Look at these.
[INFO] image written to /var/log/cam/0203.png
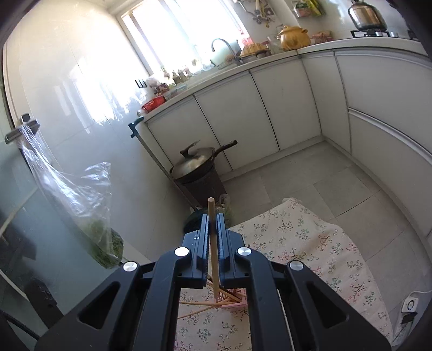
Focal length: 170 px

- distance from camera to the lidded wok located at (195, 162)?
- 97.1 cm
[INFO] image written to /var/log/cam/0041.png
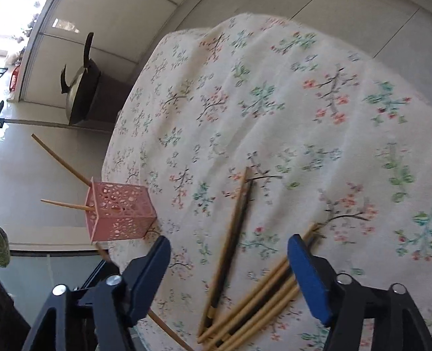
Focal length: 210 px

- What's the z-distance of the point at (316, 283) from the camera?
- 7.2 cm
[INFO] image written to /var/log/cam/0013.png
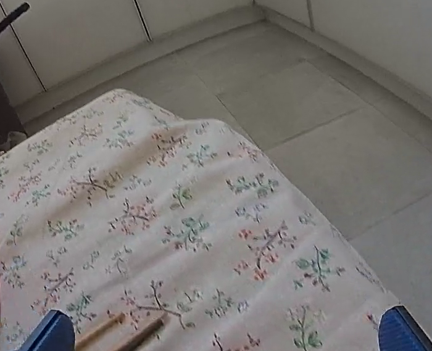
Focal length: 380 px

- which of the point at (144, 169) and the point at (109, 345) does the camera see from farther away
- The point at (144, 169)
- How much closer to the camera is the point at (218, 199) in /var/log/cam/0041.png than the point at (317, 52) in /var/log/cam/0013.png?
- 88.6 cm
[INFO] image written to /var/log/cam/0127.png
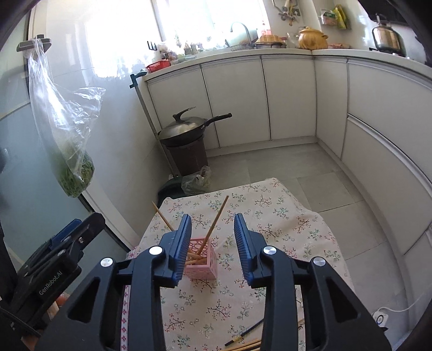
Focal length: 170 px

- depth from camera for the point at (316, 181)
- 89.7 cm
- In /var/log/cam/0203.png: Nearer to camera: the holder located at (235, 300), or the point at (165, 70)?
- The holder located at (235, 300)
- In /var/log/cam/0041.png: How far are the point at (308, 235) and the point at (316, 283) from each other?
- 9.1 cm
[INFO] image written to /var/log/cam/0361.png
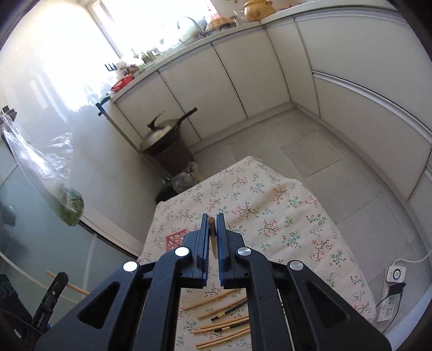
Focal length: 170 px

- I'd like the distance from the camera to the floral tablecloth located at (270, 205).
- 45.7 cm
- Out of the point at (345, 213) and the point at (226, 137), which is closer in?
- The point at (345, 213)
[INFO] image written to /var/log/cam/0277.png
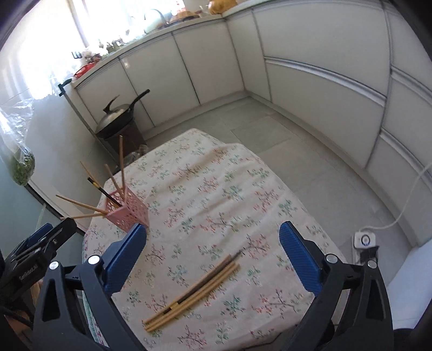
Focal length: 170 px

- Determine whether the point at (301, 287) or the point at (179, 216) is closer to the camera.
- The point at (301, 287)
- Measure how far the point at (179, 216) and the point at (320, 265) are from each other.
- 36.0 cm
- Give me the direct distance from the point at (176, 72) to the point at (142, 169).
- 86.9 cm
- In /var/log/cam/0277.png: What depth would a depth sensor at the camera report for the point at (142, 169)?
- 55.7 cm
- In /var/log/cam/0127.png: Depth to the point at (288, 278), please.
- 6.1 cm
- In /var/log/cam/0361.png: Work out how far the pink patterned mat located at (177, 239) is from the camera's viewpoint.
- 41.7 cm
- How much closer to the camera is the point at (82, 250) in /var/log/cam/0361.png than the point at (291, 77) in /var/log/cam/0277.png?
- 29.7 cm
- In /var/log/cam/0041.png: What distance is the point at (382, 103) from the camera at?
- 11.9 cm
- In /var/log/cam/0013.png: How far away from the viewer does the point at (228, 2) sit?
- 129.7 cm
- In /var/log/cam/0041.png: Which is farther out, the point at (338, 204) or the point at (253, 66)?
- The point at (253, 66)
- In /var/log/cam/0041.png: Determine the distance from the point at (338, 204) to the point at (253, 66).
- 17.7 cm
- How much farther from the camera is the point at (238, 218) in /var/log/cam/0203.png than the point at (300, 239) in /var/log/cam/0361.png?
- 68.5 cm
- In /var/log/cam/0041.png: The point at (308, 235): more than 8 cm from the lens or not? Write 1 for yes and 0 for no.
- 1
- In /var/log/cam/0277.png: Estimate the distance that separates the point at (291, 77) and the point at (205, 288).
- 91.8 cm
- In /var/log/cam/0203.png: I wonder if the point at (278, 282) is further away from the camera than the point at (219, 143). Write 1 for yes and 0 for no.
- 0
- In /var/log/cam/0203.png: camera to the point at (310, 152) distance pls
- 116.0 cm
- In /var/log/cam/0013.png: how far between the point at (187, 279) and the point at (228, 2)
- 121.7 cm
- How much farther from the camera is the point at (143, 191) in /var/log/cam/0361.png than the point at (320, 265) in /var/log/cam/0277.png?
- 94.8 cm
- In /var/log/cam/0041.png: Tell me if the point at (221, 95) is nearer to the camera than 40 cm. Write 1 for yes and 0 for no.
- 1
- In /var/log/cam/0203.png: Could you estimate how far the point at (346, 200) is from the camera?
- 70.1 cm
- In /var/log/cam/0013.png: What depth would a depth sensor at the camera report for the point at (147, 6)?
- 120.1 cm
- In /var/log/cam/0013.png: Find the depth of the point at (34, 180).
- 50.0 cm
